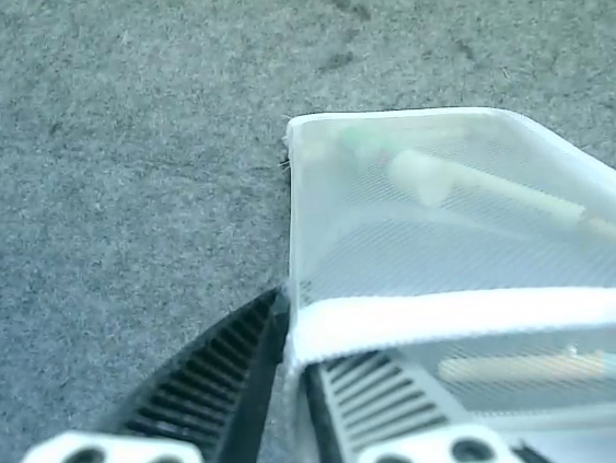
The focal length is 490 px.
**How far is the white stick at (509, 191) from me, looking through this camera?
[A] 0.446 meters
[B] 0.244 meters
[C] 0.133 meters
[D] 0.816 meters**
B

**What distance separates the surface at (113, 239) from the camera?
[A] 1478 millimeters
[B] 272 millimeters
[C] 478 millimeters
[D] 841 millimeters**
B

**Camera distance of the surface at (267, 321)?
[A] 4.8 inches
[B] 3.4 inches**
A

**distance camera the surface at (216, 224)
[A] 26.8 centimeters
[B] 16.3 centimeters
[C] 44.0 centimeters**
A

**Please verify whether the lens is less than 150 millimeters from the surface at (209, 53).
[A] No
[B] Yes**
A

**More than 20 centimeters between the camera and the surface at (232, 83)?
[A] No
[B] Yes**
B

